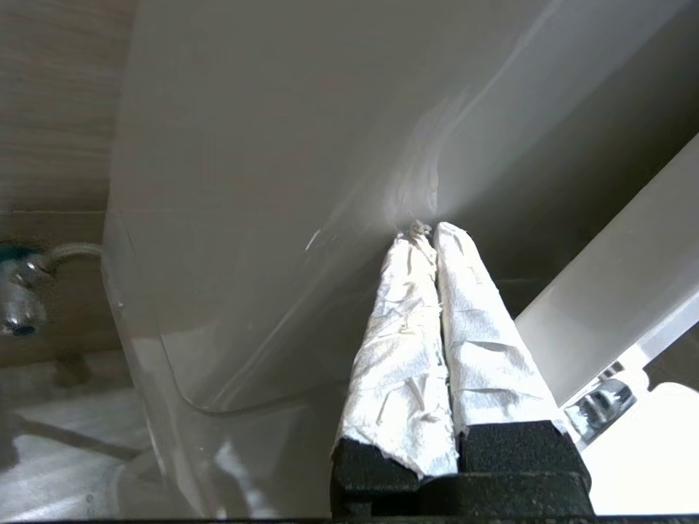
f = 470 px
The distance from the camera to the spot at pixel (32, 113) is 33.9 cm.
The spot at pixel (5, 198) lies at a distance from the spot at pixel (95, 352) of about 28.4 cm.
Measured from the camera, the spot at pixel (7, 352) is 54.6 cm away.
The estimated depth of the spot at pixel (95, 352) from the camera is 61.2 cm.
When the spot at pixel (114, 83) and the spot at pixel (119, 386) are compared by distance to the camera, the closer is the spot at pixel (114, 83).
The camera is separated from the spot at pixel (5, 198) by 38.5 cm.
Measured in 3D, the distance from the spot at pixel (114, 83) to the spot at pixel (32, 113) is 5.7 cm.
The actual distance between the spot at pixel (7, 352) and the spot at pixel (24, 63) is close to 36.7 cm.
